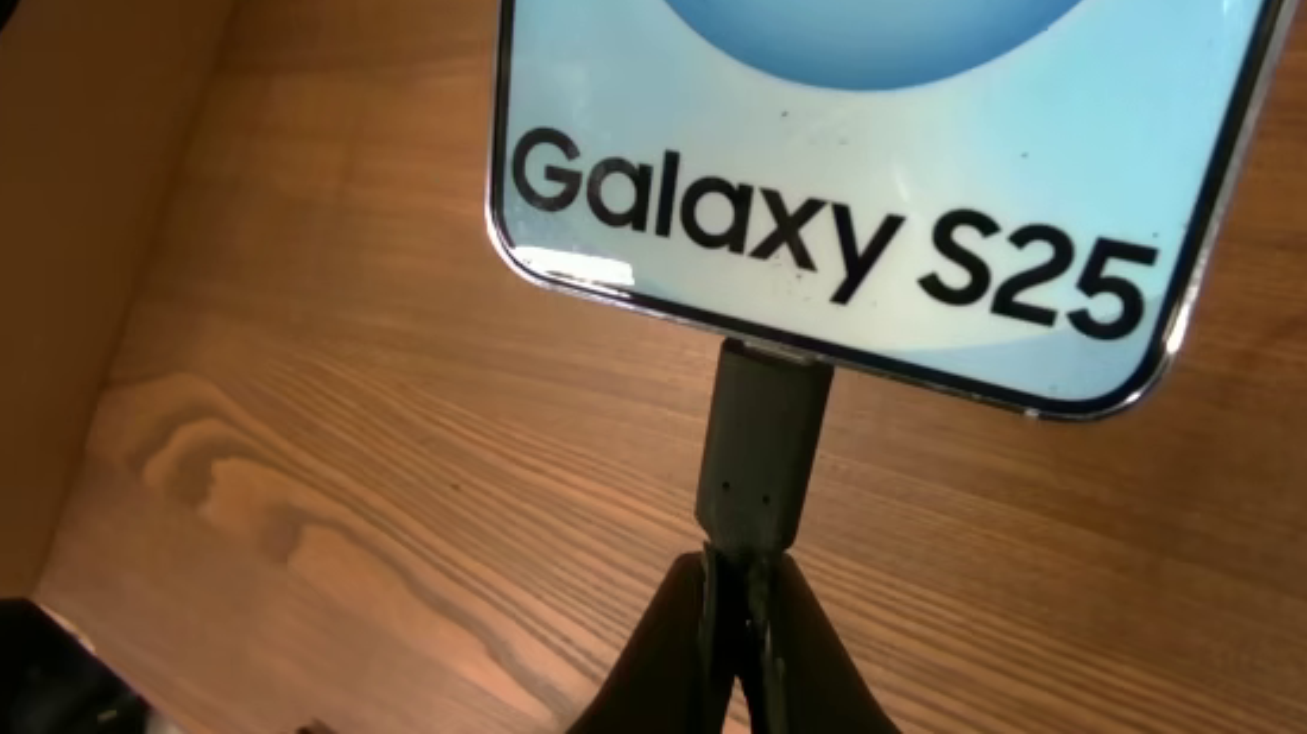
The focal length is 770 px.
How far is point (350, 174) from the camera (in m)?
0.61
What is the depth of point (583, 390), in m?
0.46
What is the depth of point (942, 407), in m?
0.36
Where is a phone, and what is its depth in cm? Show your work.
Location: (878, 93)
Edges: (493, 148), (1244, 148)
Size in the image = 1244 - 493 = 751 px
Actual size: about 7.0 cm
Depth = focal length * actual size / size in the image = 770 * 7.0 / 751 = 7.2 cm
